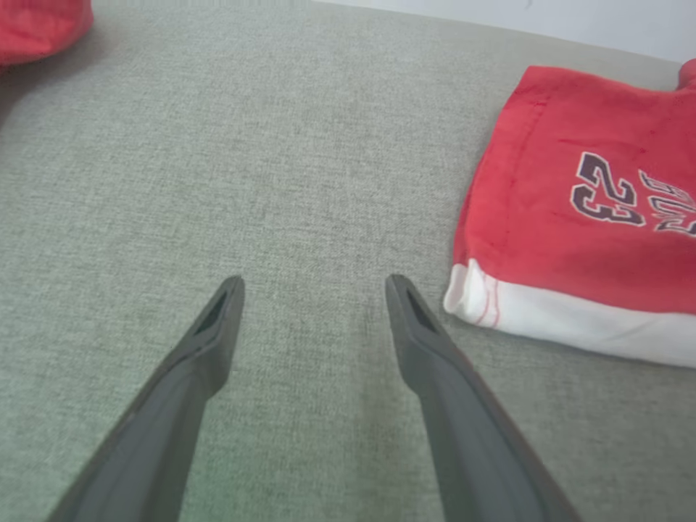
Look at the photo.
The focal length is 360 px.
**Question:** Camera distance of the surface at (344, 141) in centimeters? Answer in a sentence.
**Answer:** The image puts the surface at (344, 141) at a depth of 17.8 centimetres.

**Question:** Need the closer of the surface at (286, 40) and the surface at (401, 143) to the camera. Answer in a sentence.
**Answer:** Between the surface at (286, 40) and the surface at (401, 143), the one more in the foreground is the surface at (401, 143).

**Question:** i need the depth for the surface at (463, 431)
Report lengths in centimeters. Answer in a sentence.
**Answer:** Judging by eye, the surface at (463, 431) is 6.5 centimetres from the camera.

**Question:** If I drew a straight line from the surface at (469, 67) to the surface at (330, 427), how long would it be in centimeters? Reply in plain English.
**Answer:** Straight-line distance, the surface at (469, 67) to the surface at (330, 427): 24.8 centimetres.

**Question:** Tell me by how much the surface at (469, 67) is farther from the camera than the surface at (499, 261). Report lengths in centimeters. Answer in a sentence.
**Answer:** Compared with the surface at (499, 261), the surface at (469, 67) is farther from the lens by 10.7 centimetres.

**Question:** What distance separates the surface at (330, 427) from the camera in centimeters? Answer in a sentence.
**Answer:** The surface at (330, 427) is at a depth of 10.9 centimetres.

